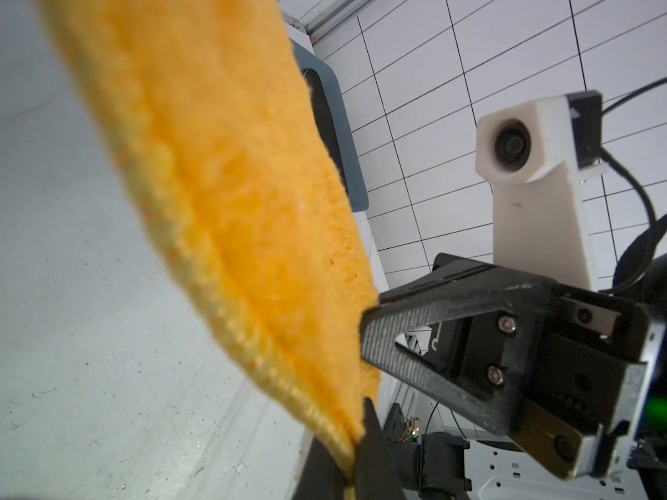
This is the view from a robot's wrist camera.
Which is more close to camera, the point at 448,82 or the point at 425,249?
The point at 448,82, I think.
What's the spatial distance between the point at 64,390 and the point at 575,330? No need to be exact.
29 cm
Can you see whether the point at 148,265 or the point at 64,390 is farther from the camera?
The point at 148,265, by depth.
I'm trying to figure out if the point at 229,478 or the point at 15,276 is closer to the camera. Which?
The point at 15,276 is closer.
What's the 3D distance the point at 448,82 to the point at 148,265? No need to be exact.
approx 58 cm
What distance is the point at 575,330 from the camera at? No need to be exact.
About 11 cm from the camera.
